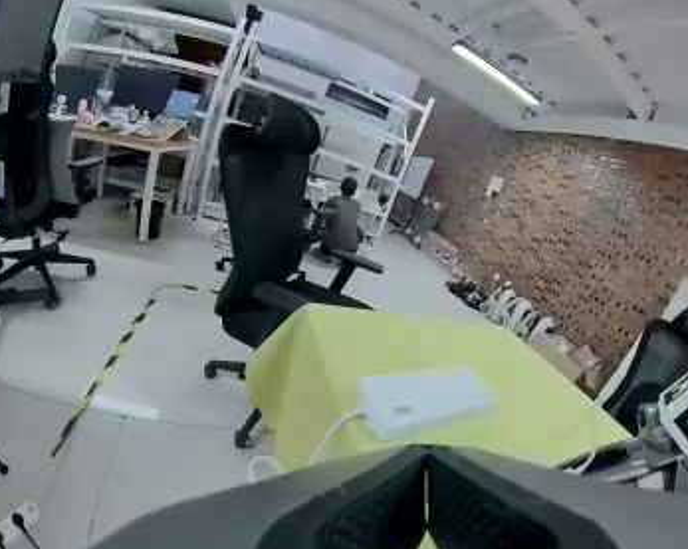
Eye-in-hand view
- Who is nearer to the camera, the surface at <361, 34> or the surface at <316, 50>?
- the surface at <361, 34>
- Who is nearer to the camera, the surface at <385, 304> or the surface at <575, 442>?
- the surface at <575, 442>
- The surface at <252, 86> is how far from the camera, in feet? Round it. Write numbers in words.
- ten feet
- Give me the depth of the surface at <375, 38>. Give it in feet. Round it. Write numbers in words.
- ten feet
